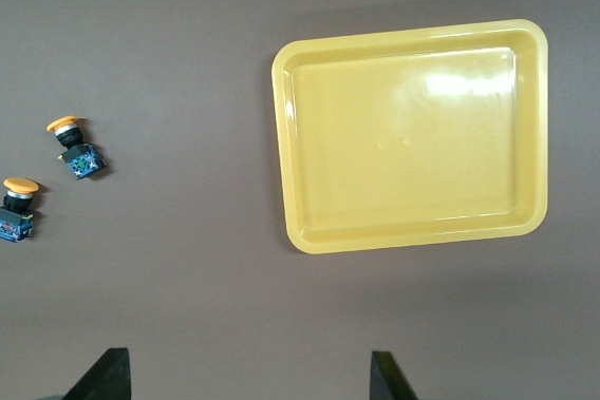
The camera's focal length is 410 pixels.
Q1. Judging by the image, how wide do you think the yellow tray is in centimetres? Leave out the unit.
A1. 33.5

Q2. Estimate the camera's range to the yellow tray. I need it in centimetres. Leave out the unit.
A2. 53.1

